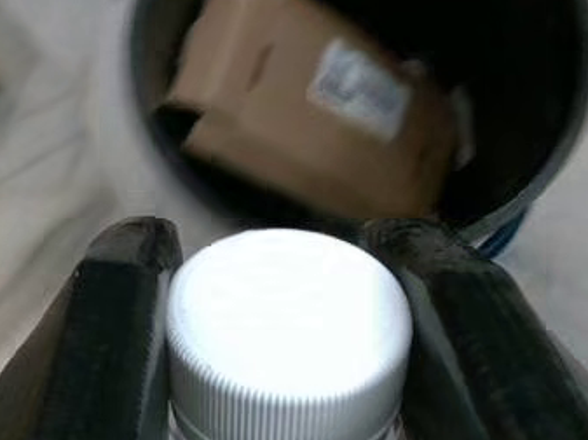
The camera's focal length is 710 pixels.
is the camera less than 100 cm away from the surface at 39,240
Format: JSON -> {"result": true}
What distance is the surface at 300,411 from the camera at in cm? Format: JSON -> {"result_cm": 7.1}
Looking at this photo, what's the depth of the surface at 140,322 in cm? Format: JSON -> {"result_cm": 6.8}
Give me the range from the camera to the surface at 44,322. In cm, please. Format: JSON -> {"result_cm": 7.1}
